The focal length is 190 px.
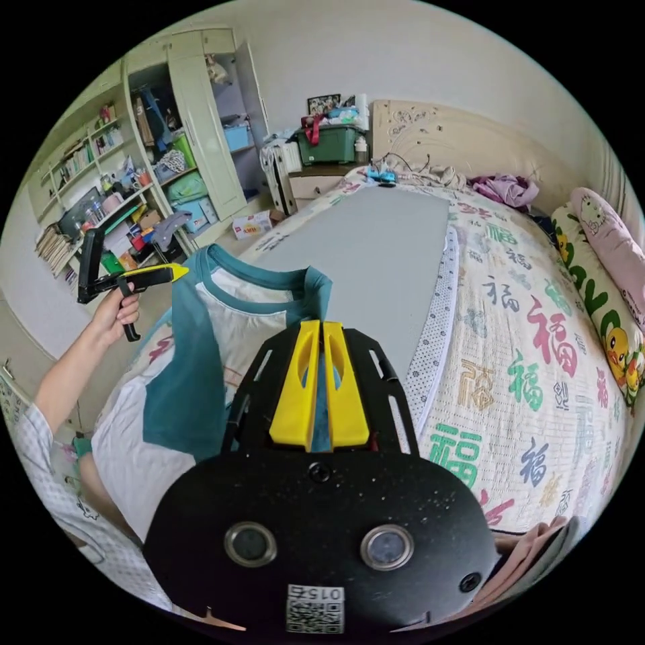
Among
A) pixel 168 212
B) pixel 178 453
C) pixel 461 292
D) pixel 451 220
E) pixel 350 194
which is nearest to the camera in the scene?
pixel 178 453

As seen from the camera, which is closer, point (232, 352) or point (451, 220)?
point (232, 352)

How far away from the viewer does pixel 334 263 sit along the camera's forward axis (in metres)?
0.484

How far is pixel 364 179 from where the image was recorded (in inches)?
39.91

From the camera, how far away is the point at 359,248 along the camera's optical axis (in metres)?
0.512

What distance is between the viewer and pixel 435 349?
0.307m

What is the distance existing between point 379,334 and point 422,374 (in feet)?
0.343

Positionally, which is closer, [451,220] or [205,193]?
[451,220]

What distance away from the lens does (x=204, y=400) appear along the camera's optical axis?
0.979 feet

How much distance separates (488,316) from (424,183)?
46.11 inches

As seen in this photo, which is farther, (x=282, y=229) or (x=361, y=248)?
(x=282, y=229)

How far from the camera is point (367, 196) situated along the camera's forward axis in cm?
81.1

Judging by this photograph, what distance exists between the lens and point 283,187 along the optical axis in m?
1.585

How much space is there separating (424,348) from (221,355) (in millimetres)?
392

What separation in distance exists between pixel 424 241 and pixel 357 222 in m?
0.257

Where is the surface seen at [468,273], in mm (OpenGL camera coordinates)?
(403, 150, -412)

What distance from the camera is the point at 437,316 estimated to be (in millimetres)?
347

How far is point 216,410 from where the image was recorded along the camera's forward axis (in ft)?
0.937

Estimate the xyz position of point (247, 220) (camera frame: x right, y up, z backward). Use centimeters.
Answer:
(-77.0, 112.6, -170.1)

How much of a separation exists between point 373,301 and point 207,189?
2.360 meters

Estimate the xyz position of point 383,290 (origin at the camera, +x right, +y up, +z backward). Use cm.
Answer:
(14.0, 8.5, -40.3)

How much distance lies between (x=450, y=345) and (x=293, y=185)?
1802 mm

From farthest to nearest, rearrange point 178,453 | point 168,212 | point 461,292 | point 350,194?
point 168,212, point 350,194, point 461,292, point 178,453
